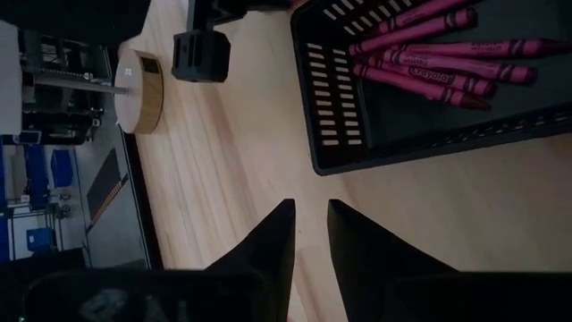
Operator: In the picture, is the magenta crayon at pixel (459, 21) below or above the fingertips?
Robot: above
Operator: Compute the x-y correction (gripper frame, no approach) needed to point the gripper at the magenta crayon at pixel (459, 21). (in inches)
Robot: 3.6 in right and 3.0 in up
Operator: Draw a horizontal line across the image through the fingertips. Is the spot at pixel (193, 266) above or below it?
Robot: below
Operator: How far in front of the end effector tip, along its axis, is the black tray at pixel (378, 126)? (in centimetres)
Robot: 11.1 cm
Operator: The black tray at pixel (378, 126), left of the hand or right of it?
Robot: right
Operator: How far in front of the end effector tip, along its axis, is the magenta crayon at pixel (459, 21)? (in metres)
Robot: 0.091 m
